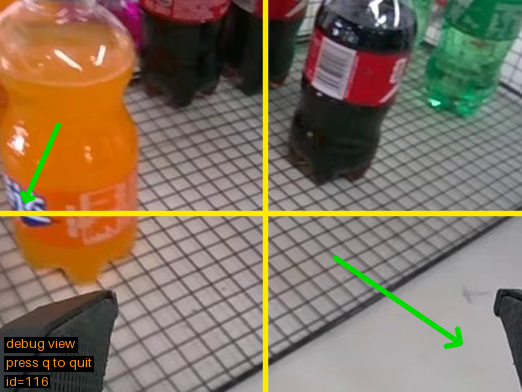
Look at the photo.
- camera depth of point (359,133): 355 millimetres
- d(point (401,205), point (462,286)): 75 millimetres
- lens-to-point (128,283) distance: 290 millimetres
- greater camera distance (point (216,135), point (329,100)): point (216,135)
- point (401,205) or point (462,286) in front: point (462,286)
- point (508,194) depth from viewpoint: 407 millimetres
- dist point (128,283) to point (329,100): 160 millimetres
